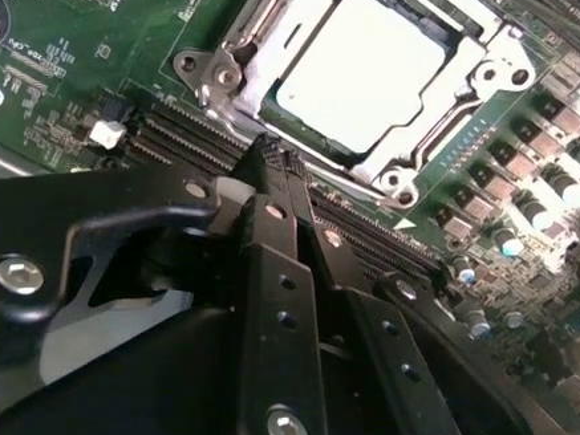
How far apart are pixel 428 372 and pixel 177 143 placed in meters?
0.123

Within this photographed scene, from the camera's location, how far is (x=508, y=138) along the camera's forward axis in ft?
0.632

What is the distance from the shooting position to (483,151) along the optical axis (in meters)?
0.195

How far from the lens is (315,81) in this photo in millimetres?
168

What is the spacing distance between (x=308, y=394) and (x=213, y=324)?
0.021 meters

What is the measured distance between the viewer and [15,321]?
0.062m

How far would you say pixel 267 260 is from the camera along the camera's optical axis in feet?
0.315

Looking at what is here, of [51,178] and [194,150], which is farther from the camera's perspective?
[194,150]

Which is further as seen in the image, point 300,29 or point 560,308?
point 560,308

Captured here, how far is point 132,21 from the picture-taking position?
6.34 inches

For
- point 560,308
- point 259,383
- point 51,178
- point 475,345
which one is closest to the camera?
point 259,383

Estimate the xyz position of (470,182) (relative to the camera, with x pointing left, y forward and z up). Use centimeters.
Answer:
(-6.6, 20.2, 1.3)

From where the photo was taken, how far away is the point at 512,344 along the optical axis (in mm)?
252

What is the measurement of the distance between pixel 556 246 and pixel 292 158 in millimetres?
127

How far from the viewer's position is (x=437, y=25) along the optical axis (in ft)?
0.545

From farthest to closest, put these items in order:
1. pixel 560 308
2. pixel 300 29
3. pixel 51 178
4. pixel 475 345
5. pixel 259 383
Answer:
pixel 560 308 → pixel 300 29 → pixel 475 345 → pixel 51 178 → pixel 259 383

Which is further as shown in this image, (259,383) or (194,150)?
(194,150)

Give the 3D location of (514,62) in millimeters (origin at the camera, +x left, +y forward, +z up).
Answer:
(-72, 175, 50)

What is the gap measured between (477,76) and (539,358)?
0.137 meters

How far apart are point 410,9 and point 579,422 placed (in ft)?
0.599

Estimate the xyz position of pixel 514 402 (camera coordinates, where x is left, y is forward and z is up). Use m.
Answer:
(-0.040, 0.098, -0.033)

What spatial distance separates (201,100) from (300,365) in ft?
0.390

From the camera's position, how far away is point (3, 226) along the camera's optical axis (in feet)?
0.239
